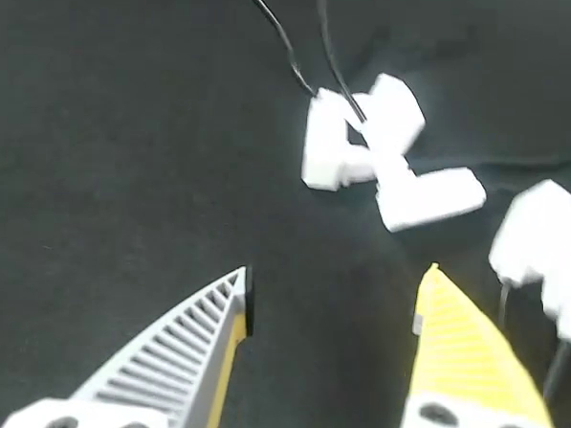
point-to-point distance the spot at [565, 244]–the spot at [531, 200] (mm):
28
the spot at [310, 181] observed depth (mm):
262
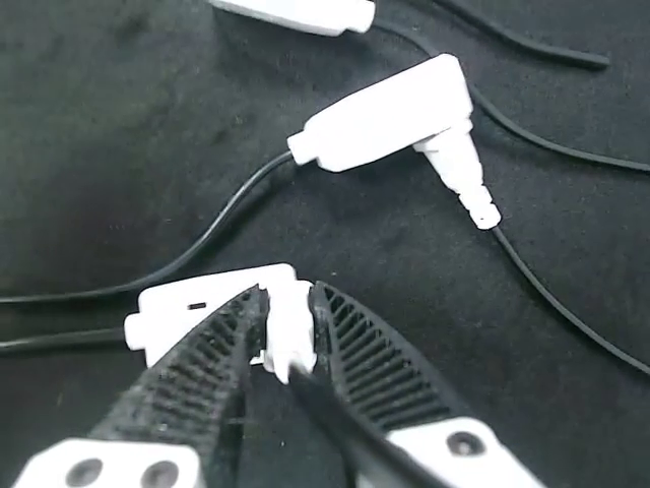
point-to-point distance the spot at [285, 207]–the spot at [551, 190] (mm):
100
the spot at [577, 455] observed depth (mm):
167
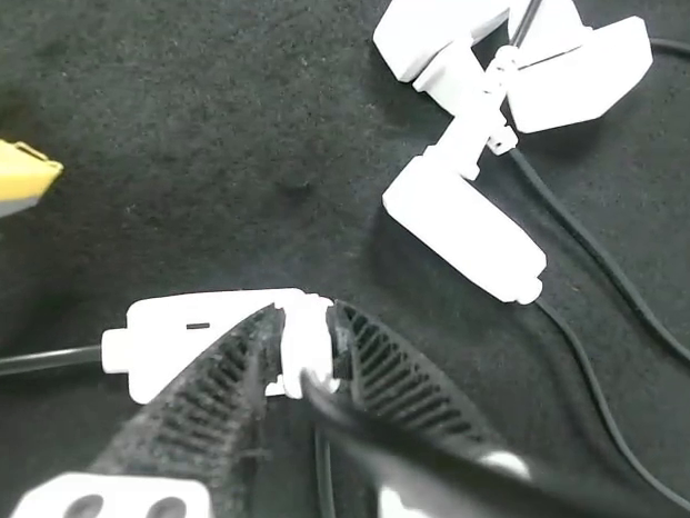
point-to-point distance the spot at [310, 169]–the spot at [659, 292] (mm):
137
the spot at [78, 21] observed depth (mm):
158
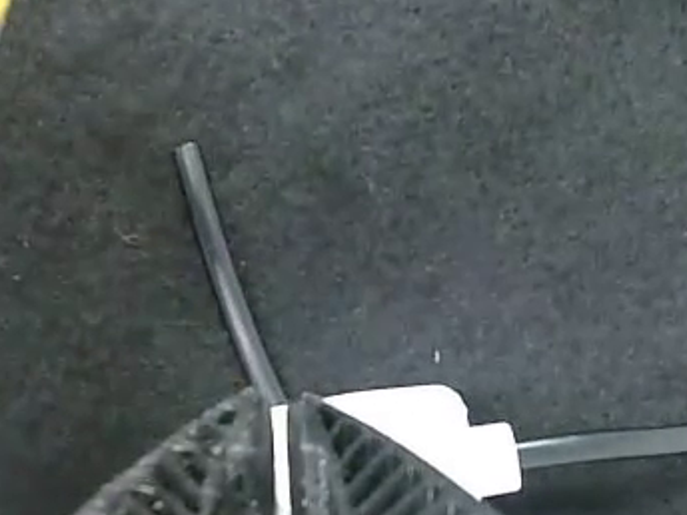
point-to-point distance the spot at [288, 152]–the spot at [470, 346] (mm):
51
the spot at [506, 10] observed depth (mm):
182
